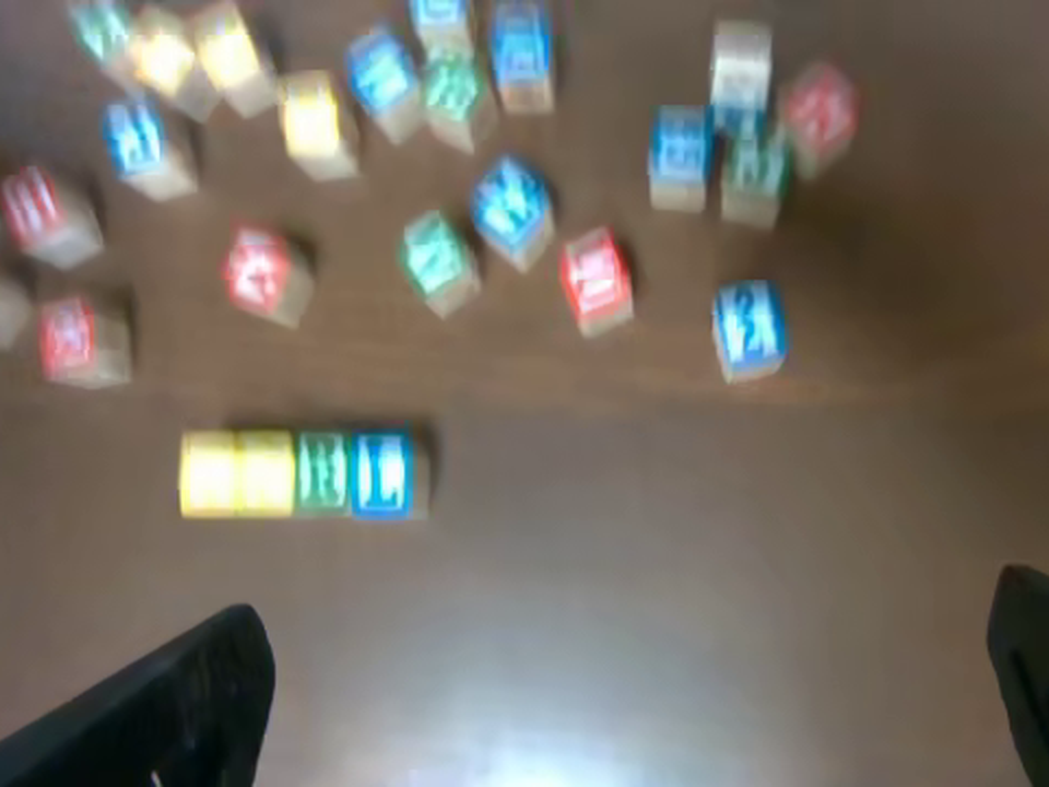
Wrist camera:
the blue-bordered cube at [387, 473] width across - 4 centimeters
